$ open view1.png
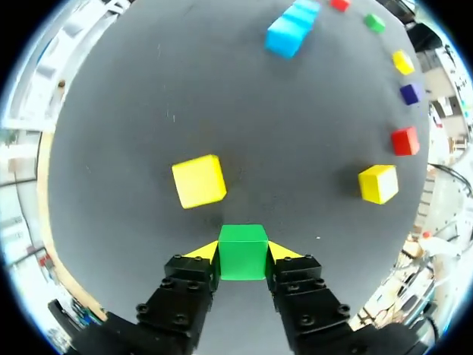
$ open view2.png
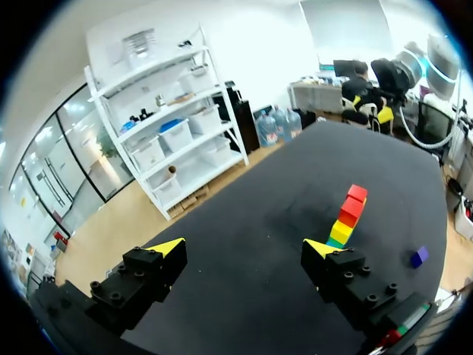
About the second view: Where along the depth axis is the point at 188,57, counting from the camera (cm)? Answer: 131.8 centimetres
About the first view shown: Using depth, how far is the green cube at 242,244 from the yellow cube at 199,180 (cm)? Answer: 5.1 centimetres
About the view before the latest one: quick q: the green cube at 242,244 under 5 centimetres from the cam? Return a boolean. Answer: false
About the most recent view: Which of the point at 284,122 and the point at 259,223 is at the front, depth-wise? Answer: the point at 259,223
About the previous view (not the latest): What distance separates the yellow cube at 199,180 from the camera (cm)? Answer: 10.7 centimetres
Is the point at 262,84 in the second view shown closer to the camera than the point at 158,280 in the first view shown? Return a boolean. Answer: false
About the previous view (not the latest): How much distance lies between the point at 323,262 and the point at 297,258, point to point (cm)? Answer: 9.9 centimetres
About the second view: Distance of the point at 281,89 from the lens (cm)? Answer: 239.1 centimetres
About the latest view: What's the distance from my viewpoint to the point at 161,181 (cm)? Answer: 148.4 centimetres
